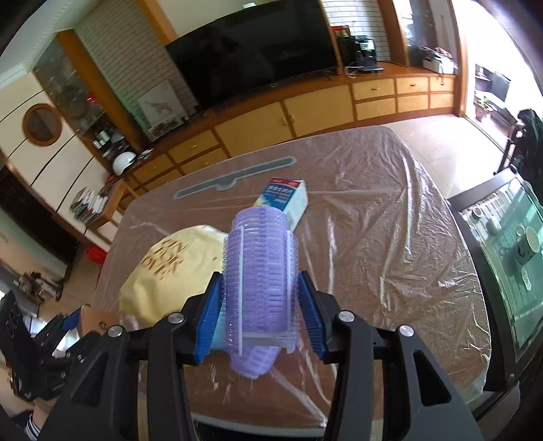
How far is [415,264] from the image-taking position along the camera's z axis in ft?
0.595

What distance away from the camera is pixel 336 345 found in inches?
2.52

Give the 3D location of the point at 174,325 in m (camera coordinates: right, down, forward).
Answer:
(-0.033, 0.038, 0.070)

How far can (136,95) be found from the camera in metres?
1.488

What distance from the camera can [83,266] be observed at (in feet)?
6.584

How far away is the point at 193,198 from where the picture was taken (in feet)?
1.273

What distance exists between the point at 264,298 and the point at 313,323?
0.028 m

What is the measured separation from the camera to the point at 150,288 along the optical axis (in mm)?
160

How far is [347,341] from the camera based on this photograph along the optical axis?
0.207 feet

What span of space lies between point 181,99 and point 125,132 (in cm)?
63.5

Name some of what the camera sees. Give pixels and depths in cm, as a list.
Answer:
- purple roller (259,271): 10.3 cm

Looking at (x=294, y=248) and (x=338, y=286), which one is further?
(x=338, y=286)

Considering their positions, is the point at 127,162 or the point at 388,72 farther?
the point at 127,162

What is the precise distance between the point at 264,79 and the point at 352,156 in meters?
1.523

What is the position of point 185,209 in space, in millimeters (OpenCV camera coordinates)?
(-144, -37, 380)

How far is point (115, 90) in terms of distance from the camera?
137.0 cm

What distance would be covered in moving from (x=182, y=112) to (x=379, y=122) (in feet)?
6.036
